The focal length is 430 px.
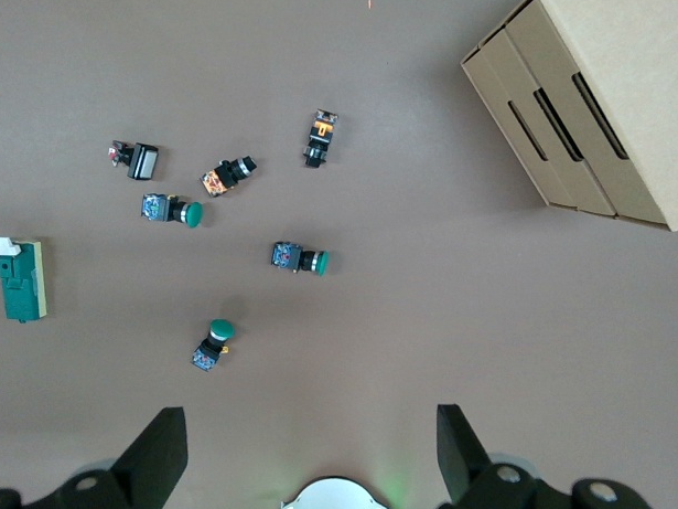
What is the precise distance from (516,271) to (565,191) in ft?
0.499

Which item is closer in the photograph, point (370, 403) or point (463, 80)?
point (463, 80)

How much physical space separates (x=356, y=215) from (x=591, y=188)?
0.998 feet

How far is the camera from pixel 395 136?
0.611 meters

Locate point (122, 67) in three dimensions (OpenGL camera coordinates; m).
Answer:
(-0.306, 0.264, -0.601)

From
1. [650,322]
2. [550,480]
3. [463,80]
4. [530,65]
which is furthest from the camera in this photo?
[550,480]

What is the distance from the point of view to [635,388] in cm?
68.1

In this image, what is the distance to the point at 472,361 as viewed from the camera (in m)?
0.679

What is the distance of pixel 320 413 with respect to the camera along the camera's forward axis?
705 mm

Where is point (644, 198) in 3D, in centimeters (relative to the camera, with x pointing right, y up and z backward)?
(27.8, 5.1, -38.4)

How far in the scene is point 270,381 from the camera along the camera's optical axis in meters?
0.695

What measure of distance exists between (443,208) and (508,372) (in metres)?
0.288

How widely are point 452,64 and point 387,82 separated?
0.303 ft

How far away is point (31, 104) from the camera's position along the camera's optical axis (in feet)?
2.014

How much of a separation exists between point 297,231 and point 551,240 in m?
0.382

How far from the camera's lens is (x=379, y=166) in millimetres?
620

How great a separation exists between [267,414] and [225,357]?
0.121 metres

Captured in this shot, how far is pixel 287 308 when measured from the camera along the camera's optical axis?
0.669 metres

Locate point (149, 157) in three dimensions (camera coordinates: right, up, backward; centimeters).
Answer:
(-26.9, 13.8, -60.5)

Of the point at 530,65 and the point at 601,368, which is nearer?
the point at 530,65

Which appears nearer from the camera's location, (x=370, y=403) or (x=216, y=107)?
(x=216, y=107)

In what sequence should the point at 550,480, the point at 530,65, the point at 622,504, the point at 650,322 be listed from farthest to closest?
the point at 550,480, the point at 650,322, the point at 530,65, the point at 622,504

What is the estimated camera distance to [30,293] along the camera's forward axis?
2.110 ft
